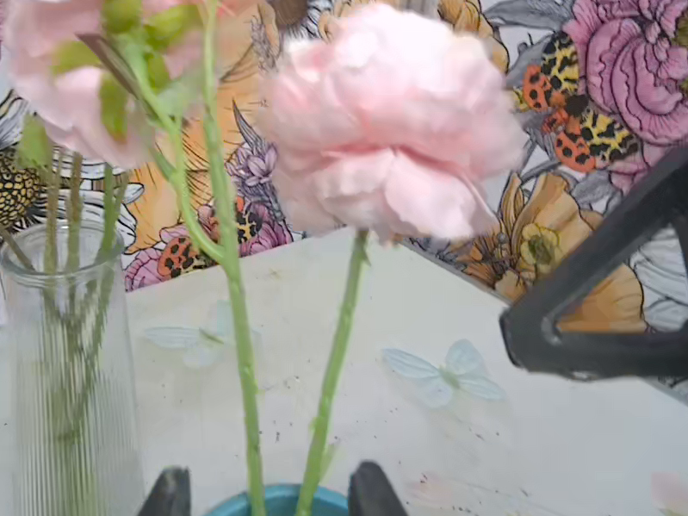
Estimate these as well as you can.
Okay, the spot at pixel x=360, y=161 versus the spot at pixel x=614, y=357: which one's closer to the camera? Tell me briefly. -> That's the spot at pixel x=360, y=161.
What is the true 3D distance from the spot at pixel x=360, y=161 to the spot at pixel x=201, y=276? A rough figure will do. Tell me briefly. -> Somewhere around 23 inches.
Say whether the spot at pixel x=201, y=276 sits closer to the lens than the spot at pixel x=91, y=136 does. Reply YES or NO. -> NO.
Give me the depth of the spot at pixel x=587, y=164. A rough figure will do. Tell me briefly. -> It's 28 inches away.
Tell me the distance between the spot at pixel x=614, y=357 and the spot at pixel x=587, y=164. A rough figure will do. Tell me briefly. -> It's about 23 inches.
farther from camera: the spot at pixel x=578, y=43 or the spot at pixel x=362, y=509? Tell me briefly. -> The spot at pixel x=578, y=43 is the farther one.
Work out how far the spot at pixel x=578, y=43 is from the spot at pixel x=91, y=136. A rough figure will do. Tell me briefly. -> roughly 26 inches
